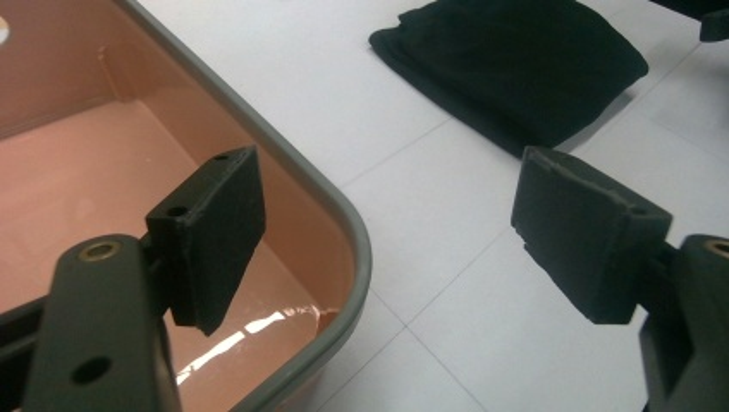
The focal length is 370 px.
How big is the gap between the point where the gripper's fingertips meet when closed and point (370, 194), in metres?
0.138

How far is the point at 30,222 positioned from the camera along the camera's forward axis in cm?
20.8

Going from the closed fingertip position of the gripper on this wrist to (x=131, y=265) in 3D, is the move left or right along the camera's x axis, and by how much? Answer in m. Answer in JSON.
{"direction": "left", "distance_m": 0.047}

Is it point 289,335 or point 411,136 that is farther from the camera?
point 411,136

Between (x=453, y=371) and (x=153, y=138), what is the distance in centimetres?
23.8

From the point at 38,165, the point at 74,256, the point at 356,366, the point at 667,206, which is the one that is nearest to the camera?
the point at 74,256

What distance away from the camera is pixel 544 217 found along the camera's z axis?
3.82 inches

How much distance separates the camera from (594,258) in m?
0.081

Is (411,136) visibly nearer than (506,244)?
No

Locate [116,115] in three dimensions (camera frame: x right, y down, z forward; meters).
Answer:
(-0.175, -0.064, 0.261)

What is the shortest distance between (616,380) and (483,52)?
25.7 centimetres

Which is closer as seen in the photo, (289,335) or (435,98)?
(289,335)

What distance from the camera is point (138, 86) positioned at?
0.856 ft

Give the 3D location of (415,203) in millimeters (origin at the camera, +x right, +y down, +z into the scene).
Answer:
(33, -2, 246)

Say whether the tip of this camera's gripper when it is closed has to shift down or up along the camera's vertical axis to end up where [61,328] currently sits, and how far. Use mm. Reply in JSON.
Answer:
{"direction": "down", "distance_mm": 23}

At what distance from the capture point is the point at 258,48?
33.0cm

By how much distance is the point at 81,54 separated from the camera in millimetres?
242

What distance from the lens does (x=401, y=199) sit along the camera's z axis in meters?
0.246

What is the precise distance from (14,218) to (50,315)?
212mm

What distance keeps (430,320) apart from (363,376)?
0.153ft

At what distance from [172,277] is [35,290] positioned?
0.561 ft

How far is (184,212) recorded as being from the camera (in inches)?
3.02

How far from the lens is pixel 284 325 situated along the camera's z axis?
19.1cm

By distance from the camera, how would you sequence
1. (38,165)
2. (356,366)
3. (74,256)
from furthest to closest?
(38,165), (356,366), (74,256)

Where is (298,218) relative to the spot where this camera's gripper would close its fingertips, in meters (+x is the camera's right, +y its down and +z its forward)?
(-0.034, 0.010, 0.056)

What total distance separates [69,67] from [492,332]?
0.310 metres

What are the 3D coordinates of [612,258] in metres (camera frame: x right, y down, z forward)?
(0.051, 0.011, 0.077)
